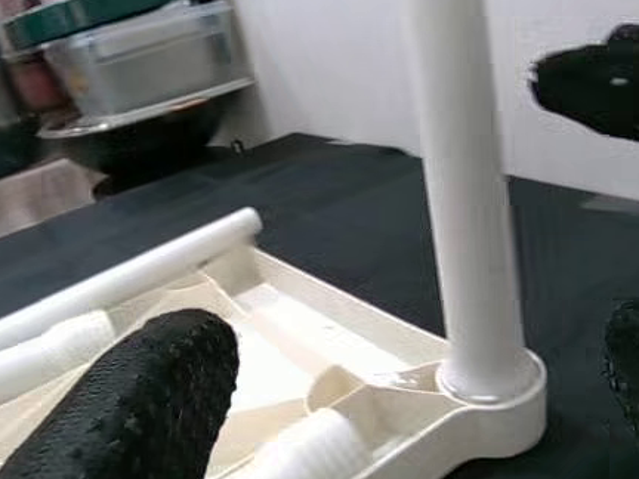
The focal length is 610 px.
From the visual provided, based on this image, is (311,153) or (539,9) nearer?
(539,9)

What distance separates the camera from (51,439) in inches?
2.55

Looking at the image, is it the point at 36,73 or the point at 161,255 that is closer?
the point at 161,255

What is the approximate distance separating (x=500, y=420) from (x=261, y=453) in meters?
0.108

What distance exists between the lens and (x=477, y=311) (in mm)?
262

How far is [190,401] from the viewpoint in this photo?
82 mm

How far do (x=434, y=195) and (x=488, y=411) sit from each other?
0.331ft

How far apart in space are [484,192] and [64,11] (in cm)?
86.2

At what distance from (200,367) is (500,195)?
0.189 metres

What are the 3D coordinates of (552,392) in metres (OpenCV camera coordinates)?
(0.122, 0.080, 0.299)

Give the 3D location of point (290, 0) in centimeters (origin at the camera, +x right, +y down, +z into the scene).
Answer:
(-3.7, -32.4, 84.3)

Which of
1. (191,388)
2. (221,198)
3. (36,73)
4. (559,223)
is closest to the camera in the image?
(191,388)

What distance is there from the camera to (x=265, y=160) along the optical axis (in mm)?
860

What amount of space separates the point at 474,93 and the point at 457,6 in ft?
0.104

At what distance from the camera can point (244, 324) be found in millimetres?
438

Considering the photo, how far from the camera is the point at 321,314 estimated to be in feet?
1.368

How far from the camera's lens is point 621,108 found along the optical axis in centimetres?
23.4

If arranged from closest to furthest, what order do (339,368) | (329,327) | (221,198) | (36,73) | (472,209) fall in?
(472,209) < (339,368) < (329,327) < (221,198) < (36,73)

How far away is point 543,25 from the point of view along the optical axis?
20.12 inches

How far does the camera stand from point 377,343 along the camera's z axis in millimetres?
365

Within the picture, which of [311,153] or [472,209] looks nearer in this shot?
[472,209]

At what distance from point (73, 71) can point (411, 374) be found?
0.864 m

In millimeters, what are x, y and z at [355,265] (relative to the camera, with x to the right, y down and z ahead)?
(30, 22, 496)
